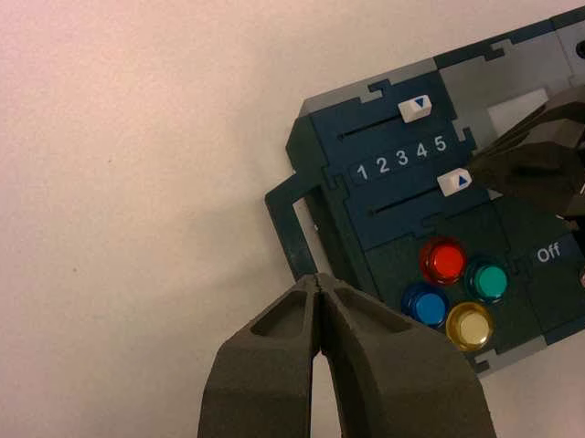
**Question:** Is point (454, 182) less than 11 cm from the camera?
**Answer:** No.

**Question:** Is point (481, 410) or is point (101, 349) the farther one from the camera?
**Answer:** Point (101, 349).

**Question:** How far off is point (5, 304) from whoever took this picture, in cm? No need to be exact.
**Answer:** Approx. 32 cm.

